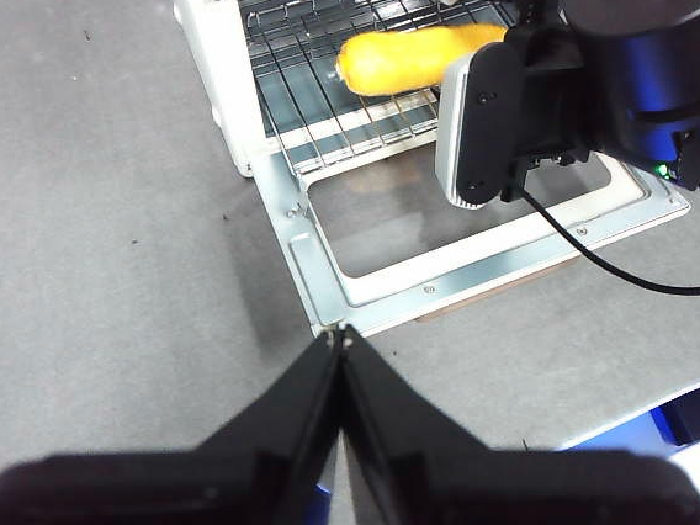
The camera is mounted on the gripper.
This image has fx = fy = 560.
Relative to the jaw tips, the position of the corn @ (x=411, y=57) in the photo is higher.
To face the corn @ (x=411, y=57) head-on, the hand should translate 49 millimeters to the right and 47 millimeters up.
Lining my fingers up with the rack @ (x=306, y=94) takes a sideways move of 28 millimeters to the left.
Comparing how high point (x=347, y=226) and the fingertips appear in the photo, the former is higher.
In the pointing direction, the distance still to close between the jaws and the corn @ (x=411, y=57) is 303 millimeters.
